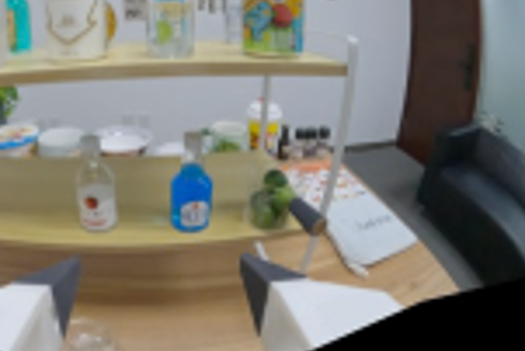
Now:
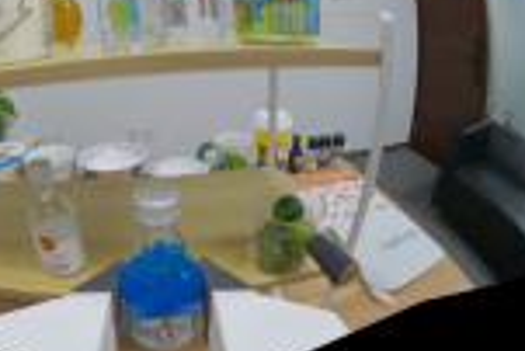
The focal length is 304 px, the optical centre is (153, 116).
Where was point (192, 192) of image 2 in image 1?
hidden
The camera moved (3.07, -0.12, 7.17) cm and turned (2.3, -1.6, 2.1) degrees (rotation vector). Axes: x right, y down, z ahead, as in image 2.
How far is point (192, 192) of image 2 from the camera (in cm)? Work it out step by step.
In image 1: hidden, so can't triangulate
Estimated depth ~ 33.8 cm
